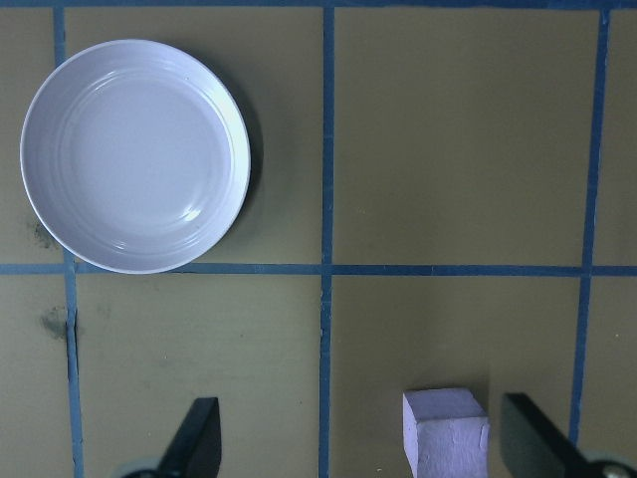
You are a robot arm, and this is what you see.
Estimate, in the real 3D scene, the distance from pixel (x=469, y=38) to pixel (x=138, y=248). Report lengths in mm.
Around 347 mm.
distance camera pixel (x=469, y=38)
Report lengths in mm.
Around 401 mm.
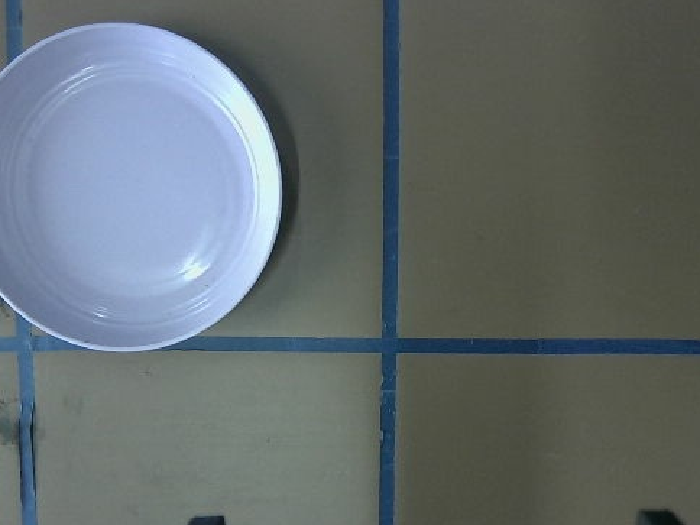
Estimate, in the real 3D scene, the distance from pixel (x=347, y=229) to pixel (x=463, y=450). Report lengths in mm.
Around 163 mm.
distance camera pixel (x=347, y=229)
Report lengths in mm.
Around 429 mm.
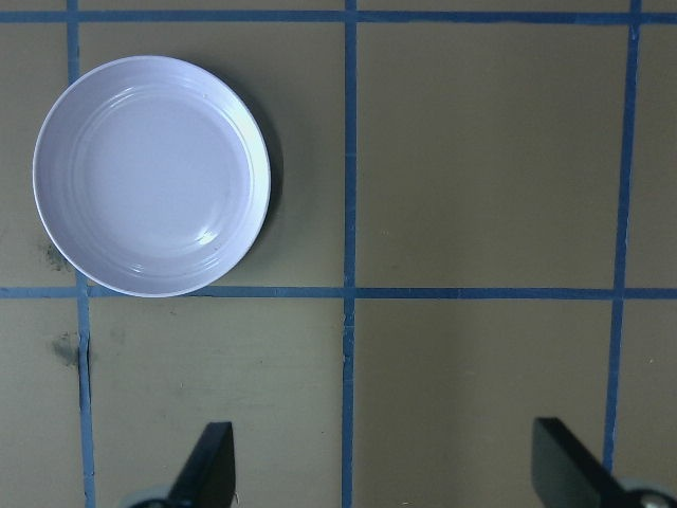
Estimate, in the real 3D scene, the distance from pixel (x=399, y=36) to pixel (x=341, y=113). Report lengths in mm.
Around 81 mm.
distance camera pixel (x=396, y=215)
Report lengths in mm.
Around 428 mm.
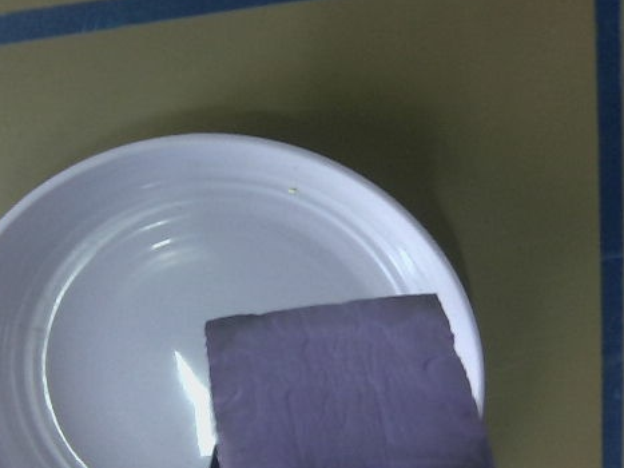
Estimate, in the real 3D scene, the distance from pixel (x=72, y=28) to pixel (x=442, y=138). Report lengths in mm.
Around 137 mm.
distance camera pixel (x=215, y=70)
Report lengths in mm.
Around 219 mm.
